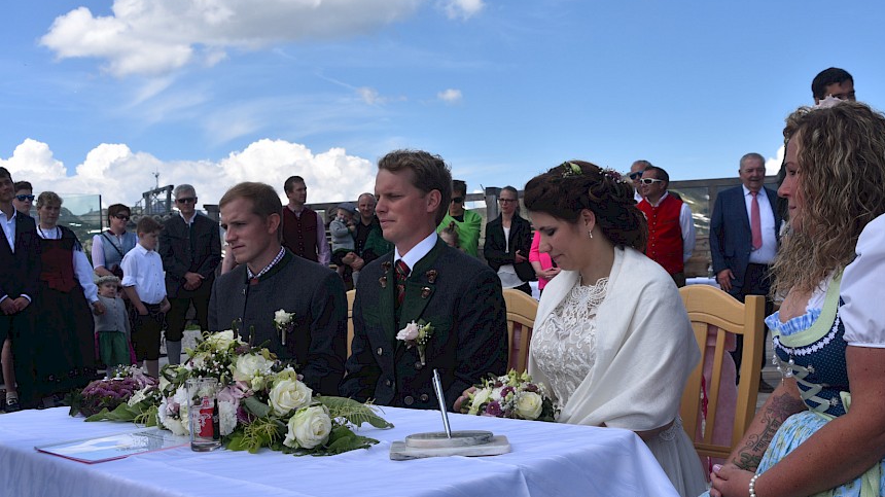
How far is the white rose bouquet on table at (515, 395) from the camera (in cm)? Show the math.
Endpoints: (462, 397), (556, 406)
True span ≈ 24.1 cm
Span in pixels = √((556 − 462)² + (406 − 397)²) = 94 px
Focal length ≈ 930 px
Depth = focal length × true span / span in pixels = 930 × 24.1 / 94 = 238.4 cm
